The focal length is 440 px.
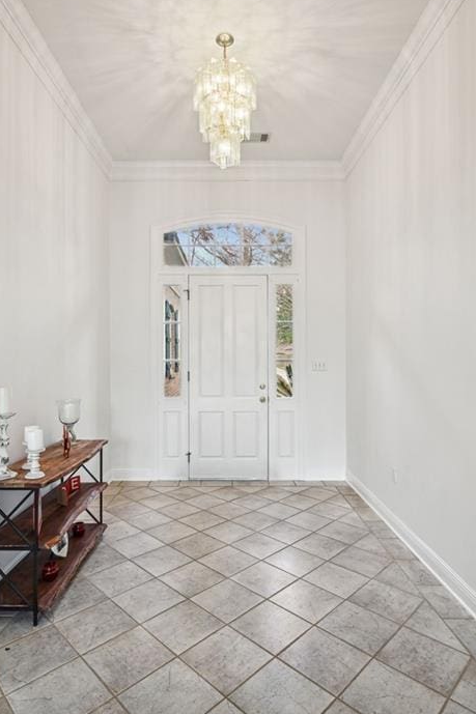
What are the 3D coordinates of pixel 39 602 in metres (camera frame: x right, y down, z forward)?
(-1.00, 1.24, 2.20)

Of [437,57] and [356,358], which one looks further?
[356,358]

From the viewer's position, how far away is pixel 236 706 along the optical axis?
1710 millimetres

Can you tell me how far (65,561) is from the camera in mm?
2636

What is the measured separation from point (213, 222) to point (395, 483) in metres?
3.14

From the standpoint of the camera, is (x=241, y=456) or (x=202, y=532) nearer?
(x=202, y=532)

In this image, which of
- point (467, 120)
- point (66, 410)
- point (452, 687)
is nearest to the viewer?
point (452, 687)

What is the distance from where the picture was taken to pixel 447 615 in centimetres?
231

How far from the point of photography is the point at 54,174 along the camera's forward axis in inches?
127

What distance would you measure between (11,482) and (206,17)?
2.87 meters

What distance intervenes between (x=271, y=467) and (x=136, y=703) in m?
3.10

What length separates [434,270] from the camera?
8.85 feet

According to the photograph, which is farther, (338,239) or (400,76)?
(338,239)

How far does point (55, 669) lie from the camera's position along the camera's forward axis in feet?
6.19

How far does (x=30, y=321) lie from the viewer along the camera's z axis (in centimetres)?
281

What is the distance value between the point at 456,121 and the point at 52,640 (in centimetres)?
340

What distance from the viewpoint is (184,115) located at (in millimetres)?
3672

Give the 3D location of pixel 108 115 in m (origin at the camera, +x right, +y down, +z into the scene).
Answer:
(-1.12, -2.08, 3.69)

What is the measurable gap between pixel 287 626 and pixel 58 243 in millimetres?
2946

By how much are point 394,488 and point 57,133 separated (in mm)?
3743

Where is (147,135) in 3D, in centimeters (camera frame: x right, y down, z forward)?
(-85, -208, 403)

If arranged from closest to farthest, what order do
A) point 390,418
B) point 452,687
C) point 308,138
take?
1. point 452,687
2. point 390,418
3. point 308,138

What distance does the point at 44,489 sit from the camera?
3.13m
